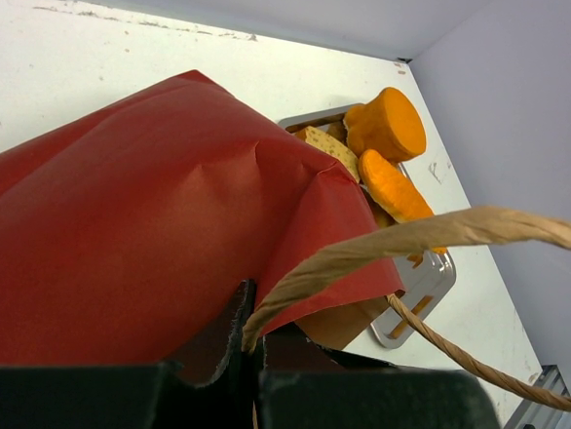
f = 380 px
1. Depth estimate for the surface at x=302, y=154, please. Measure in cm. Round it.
15 centimeters
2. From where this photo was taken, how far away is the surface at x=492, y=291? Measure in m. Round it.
0.74 meters
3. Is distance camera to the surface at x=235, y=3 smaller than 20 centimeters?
no
